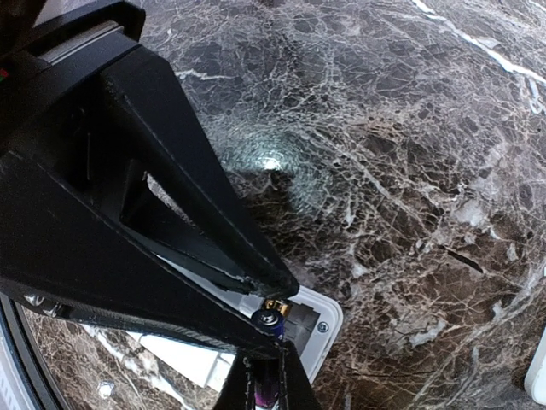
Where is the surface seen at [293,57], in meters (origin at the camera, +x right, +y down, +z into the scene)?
(0.015, -0.079, 0.142)

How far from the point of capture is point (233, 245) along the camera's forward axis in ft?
0.225

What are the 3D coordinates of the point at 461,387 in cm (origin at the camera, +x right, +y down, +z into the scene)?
(7.6, 7.0, 8.0)

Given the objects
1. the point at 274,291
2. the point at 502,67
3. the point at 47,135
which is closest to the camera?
the point at 47,135

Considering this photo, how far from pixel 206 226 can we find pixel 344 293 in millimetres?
66

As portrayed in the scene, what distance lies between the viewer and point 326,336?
0.097 m

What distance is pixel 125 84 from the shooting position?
0.177ft

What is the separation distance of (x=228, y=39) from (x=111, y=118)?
0.453 ft

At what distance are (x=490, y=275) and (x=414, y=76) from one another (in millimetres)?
94

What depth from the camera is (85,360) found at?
0.143 meters

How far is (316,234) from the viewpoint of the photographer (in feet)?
0.380

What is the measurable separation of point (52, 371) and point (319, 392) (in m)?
0.193

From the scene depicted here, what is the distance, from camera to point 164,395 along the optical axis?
4.74 inches

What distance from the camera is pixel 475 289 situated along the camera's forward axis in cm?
8.9

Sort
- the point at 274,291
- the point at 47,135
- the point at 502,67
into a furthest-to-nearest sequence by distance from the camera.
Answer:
the point at 502,67 > the point at 274,291 > the point at 47,135

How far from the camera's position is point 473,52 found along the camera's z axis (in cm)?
10.8

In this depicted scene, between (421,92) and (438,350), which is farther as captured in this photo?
(421,92)

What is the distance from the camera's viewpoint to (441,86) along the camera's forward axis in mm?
111

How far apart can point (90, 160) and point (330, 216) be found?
0.089m

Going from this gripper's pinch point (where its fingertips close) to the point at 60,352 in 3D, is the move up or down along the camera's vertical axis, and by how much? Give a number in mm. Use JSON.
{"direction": "down", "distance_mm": 50}

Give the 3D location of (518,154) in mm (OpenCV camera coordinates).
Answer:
(109, -22, 92)

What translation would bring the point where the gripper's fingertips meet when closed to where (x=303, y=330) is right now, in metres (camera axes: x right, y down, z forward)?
(0.014, -0.005, 0.008)

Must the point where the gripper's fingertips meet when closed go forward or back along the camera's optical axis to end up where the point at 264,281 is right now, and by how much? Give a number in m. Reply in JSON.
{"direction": "back", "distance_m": 0.019}

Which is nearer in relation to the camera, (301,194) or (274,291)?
(274,291)

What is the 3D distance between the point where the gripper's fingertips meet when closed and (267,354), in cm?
1.8

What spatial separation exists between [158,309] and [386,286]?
85 millimetres
